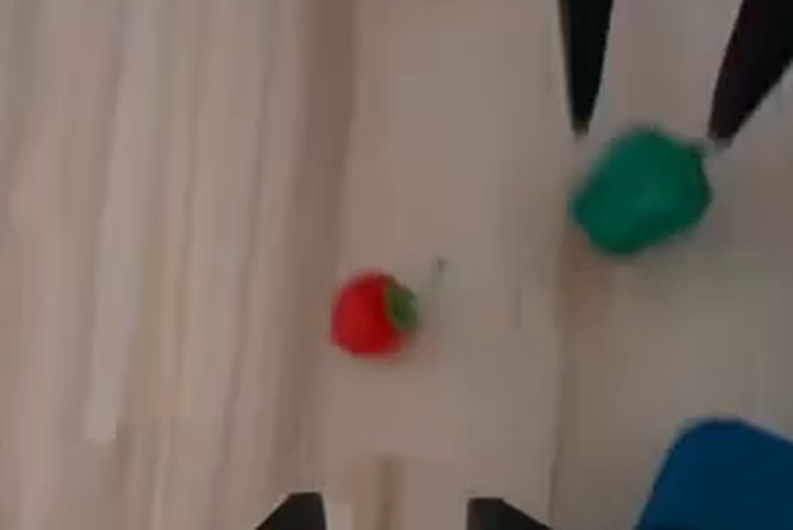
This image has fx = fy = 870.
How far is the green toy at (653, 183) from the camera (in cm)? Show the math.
Actual span ≈ 5.3 cm
Edge pixels: (606, 250), (682, 143)
Span in pixels = √((682 − 606)² + (250 − 143)²) = 131 px
Depth = focal length × actual span / span in pixels = 870 × 5.3 / 131 = 35.2 cm
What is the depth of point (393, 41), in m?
0.451
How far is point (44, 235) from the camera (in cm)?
50.9
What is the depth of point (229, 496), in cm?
45.2
